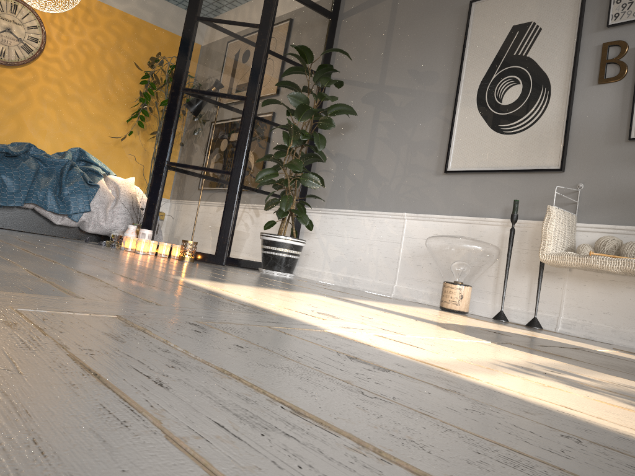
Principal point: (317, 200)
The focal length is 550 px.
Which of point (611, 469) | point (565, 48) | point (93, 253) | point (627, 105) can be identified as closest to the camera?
point (611, 469)

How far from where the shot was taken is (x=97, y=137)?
20.5 feet

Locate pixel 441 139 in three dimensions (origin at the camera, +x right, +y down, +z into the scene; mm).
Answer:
(864, -423, 3815)

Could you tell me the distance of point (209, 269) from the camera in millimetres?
3153

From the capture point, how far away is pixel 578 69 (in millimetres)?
3166

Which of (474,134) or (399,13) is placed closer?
(474,134)

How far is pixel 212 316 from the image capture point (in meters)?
1.12

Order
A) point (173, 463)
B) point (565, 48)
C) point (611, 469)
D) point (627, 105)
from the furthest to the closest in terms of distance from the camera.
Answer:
point (565, 48) > point (627, 105) > point (611, 469) > point (173, 463)

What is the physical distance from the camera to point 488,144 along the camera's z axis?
3.49m

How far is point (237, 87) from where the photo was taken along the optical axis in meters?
3.98

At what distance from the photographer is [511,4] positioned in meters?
3.58

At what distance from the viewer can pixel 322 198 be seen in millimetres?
4656

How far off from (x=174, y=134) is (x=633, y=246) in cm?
296

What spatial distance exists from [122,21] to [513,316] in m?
5.46

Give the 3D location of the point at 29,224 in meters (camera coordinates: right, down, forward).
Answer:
(-2.03, 0.17, 3.87)

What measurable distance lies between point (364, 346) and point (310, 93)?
3.56 m

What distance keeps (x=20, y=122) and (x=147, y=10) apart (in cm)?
200

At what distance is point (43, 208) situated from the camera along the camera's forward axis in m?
3.79

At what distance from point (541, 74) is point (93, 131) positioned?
191 inches

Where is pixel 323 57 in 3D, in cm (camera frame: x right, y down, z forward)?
(5, -128, 492)

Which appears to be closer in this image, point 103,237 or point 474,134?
point 474,134

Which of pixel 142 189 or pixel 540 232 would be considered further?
pixel 142 189

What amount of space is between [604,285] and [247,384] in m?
2.71
